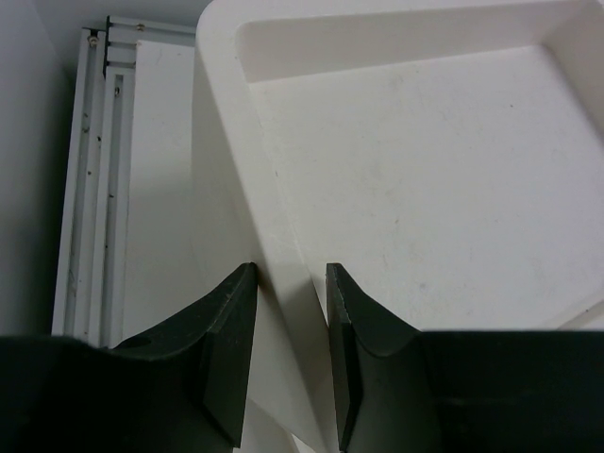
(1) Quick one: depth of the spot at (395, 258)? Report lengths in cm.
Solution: 21.3 centimeters
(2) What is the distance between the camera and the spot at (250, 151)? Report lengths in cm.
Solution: 14.5 centimeters
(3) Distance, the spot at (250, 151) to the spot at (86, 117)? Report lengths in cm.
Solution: 39.4 centimeters
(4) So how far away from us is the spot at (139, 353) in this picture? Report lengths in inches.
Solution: 2.5 inches
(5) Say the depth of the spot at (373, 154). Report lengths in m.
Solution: 0.225 meters
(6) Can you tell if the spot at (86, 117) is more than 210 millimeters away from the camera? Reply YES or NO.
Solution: YES
